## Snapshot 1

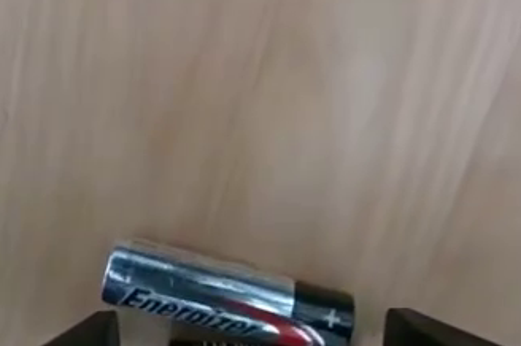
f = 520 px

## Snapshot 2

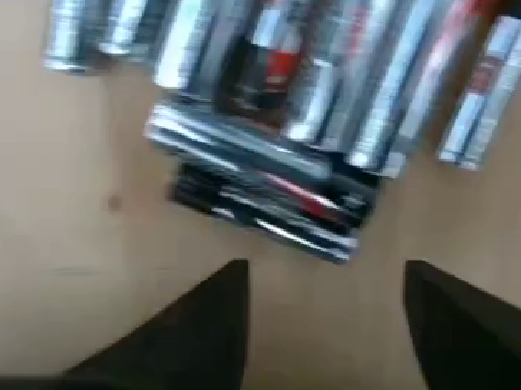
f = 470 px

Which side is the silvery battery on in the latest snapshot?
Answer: left
